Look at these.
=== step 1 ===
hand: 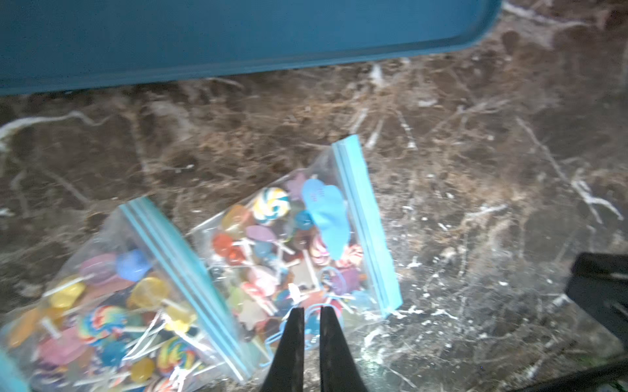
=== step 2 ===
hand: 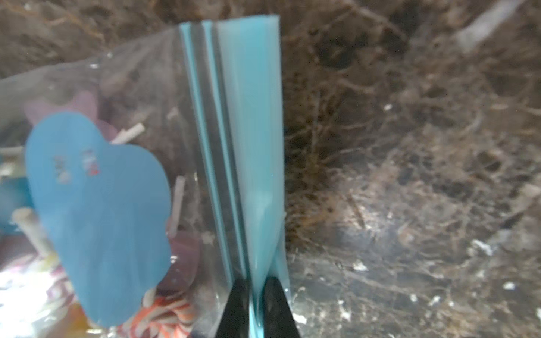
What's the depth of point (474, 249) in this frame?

9 cm.

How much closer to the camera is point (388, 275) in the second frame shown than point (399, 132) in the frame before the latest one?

8 cm.

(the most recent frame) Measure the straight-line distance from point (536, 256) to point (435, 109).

6 cm.

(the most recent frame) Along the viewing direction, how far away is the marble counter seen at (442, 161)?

8 cm.

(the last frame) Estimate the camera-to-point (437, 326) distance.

10 cm.

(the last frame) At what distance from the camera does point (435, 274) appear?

9 cm.

